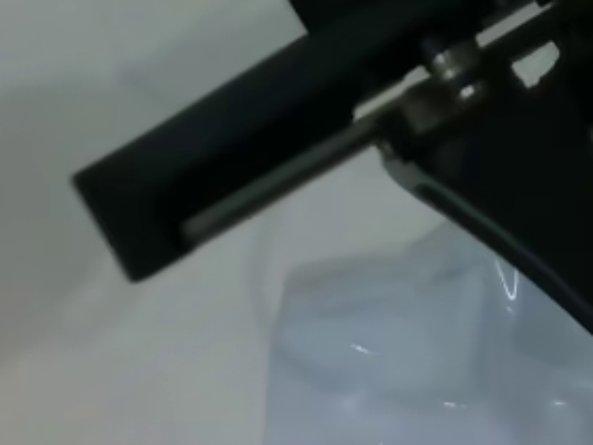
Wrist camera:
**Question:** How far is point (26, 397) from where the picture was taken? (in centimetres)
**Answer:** approximately 41.2 centimetres

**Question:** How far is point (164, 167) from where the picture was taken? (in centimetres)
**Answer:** approximately 16.4 centimetres

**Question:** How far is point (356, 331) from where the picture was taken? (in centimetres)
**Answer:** approximately 35.4 centimetres

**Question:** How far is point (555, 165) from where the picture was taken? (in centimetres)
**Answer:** approximately 16.7 centimetres

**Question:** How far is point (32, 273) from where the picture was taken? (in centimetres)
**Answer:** approximately 43.0 centimetres

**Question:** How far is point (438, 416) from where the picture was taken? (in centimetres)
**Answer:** approximately 33.2 centimetres

